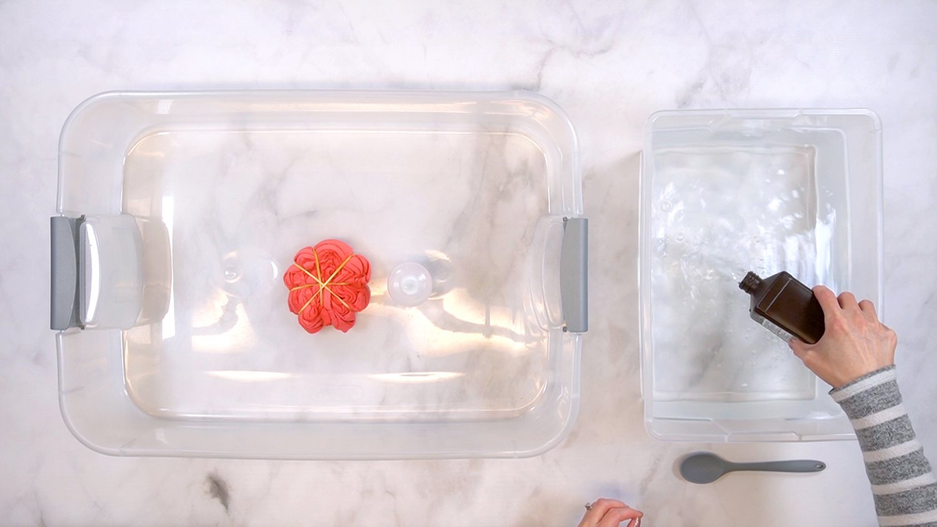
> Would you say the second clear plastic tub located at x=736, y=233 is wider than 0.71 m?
no
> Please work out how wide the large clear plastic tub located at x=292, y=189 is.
The large clear plastic tub located at x=292, y=189 measures 0.48 m across.
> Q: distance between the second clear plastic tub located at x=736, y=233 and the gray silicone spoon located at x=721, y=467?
Between the second clear plastic tub located at x=736, y=233 and the gray silicone spoon located at x=721, y=467, the distance is 0.30 m.
